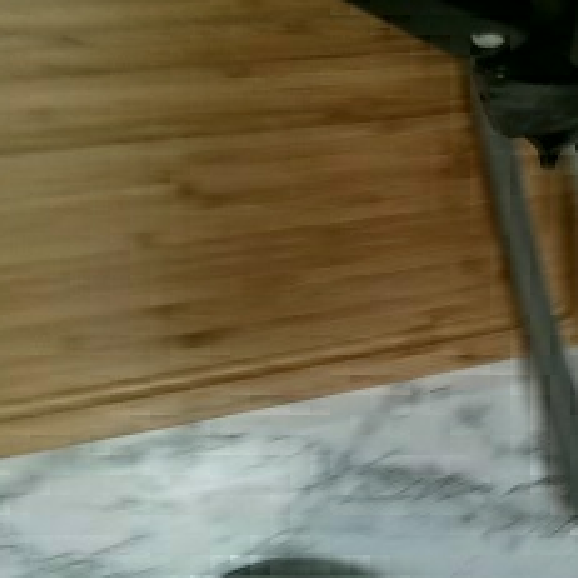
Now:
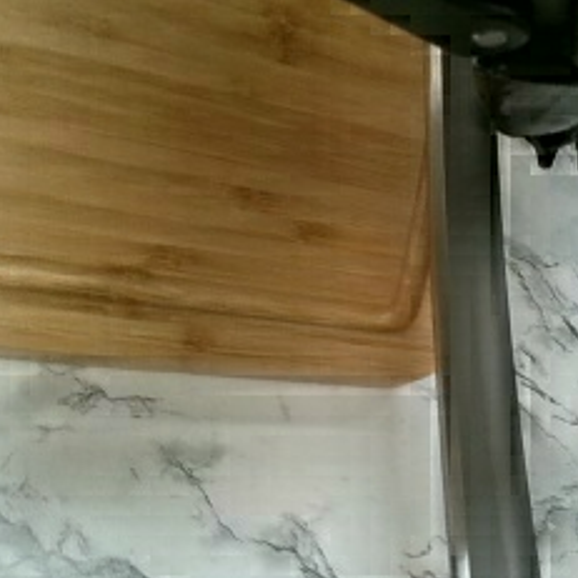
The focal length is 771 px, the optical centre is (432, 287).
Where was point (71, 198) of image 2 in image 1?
[384, 298]
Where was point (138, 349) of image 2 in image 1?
[440, 367]
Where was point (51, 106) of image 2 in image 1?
[358, 250]
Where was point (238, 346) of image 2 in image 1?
[488, 351]
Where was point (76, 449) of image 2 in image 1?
[418, 424]
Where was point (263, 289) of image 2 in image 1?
[491, 315]
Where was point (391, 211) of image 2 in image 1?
[548, 245]
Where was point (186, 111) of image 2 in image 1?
[423, 226]
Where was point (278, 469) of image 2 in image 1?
[521, 408]
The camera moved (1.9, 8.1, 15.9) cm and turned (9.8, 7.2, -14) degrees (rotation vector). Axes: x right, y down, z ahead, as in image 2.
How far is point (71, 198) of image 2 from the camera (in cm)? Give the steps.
Same point in image 1: (384, 298)
Lens distortion: small
Corrected for the turn = (384, 298) rotated by (-9.8, -7.2, 14) degrees = (267, 407)
Shift in y = 407 - 198 = 209 px
Pixels from centre = 407 - 287 = 120 px
Depth = (focal length · move down - pixels from centre · move ahead) / shift = (771 · 8.1 - 120 · 15.9) / 209 = (6245.1 - 1908) / 209 = 4337.1 / 209 = 20.8 cm
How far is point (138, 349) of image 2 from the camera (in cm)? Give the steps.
Same point in image 1: (440, 367)
Lens distortion: small
Corrected for the turn = (440, 367) rotated by (-9.8, -7.2, 14) degrees = (305, 492)
Shift in x = 305 - 138 = 167 px
Pixels from centre = 305 - 432 = -127 px
Depth = (focal length · move right - pixels from centre · move ahead) / shift = (771 · 1.9 - (-127) · 15.9) / 167 = (1464.9 - (-2019.3)) / 167 = 3484.2 / 167 = 20.9 cm
